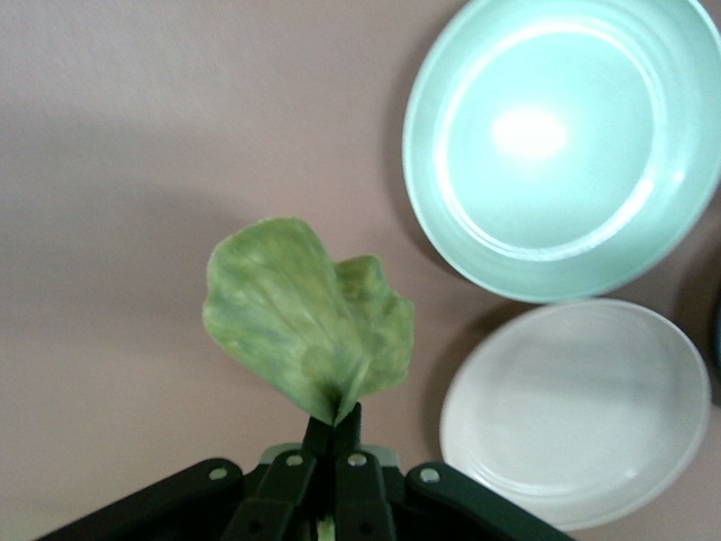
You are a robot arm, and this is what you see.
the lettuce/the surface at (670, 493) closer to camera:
the lettuce
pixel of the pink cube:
not in view
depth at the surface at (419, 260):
0.304 m
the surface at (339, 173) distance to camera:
0.285 m
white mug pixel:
not in this picture
